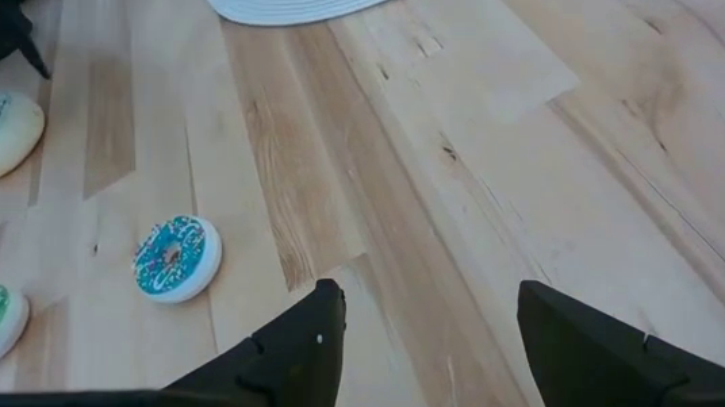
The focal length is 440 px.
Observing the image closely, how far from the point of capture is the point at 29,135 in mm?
373

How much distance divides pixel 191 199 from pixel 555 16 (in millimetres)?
234

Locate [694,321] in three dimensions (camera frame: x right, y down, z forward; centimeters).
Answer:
(11.6, 4.1, 14.4)

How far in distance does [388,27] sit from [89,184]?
0.776 feet

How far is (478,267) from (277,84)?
0.619 ft

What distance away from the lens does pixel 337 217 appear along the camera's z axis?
227mm

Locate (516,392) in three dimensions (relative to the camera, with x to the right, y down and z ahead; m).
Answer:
(0.056, 0.070, 0.155)

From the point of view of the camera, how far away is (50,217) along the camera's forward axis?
32.4 centimetres

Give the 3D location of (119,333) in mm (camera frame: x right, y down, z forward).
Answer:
(-132, 71, 244)

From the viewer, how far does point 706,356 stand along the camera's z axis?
0.138m

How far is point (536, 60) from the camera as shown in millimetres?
227

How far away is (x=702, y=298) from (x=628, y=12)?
15.0cm

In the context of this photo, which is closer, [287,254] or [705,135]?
[705,135]

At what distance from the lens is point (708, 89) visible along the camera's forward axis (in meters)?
0.183

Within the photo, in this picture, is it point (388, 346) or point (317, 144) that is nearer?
point (388, 346)

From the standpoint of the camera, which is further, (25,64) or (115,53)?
(25,64)

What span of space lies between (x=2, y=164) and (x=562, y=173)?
410 mm

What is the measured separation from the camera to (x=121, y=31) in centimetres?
43.0

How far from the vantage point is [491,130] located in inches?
8.52

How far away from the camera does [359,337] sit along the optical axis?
190 mm

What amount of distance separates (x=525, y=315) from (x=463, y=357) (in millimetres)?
77

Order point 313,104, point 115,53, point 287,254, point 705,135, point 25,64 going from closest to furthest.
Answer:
point 705,135 < point 287,254 < point 313,104 < point 115,53 < point 25,64

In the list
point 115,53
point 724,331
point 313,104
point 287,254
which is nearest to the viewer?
point 724,331
